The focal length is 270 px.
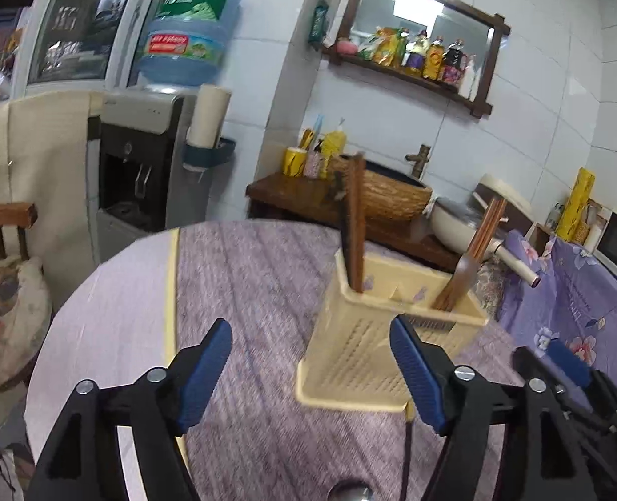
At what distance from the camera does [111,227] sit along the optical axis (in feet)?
2.409

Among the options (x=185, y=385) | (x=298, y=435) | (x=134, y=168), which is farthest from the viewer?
(x=134, y=168)

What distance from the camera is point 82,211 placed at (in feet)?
2.211

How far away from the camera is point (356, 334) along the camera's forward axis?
0.197m

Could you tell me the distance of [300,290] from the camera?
1.400 ft

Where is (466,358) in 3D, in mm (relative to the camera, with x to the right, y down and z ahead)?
(261, 180, 372)

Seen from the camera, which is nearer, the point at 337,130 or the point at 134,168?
the point at 134,168

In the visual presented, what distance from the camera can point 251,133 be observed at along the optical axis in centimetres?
81.2

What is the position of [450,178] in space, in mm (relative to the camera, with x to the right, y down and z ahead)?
(636, -322, 1077)

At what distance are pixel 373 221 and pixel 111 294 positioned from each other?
0.721 m

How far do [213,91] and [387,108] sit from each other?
76.4 centimetres

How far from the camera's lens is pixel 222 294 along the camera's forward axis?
36.5 centimetres

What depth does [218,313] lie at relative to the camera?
333 millimetres

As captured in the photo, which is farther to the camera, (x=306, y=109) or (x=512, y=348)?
(x=306, y=109)

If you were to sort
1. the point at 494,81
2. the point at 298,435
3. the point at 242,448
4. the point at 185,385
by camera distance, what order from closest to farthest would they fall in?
1. the point at 185,385
2. the point at 242,448
3. the point at 298,435
4. the point at 494,81

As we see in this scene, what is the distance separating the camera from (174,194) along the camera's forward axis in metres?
0.714

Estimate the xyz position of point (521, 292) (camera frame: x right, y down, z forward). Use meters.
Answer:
(0.670, 0.133, 0.658)

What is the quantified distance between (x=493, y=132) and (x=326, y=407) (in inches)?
49.90

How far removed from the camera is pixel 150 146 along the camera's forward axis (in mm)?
599

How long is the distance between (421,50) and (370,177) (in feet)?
2.176

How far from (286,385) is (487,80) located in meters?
1.308

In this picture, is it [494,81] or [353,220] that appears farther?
[494,81]

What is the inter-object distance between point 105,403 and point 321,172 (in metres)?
1.087
